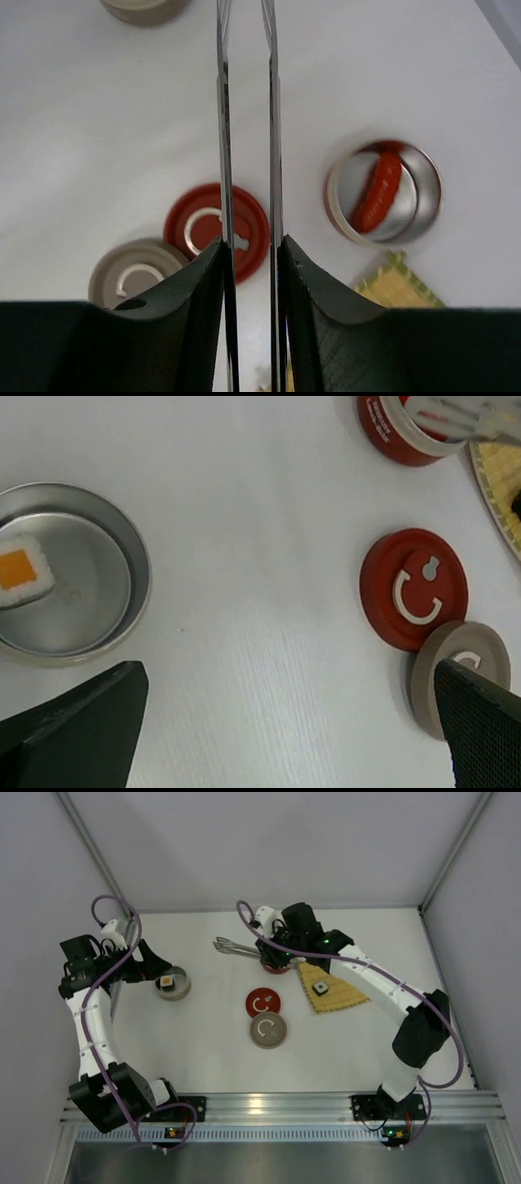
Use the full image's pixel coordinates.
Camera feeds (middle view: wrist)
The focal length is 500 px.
[request] so is the red lid located at [414, 589] left of the tool tip or what
[A] Yes [B] No
[reply] B
[request] Ignoring left-right and up-down, how far ahead of the fingers along the approach axis is the red lunch box tin located at [378, 418]?
[A] 51.9 centimeters [B] 34.5 centimeters [C] 15.2 centimeters [D] 22.9 centimeters
[reply] B
[request] Give me the side offset to the red lunch box tin located at [378, 418], measured from the fingertips.
[A] 8.4 centimeters to the right [B] 8.4 centimeters to the left
[reply] A
[request] If we only count the gripper's forward direction, how far is the red lid located at [414, 589] from the fingertips?
[A] 36.7 centimeters [B] 14.9 centimeters [C] 23.4 centimeters
[reply] C
[request] Tell me which way, left or right, the TCP should go for the beige lid located at [487, 650].
[A] right [B] left
[reply] A
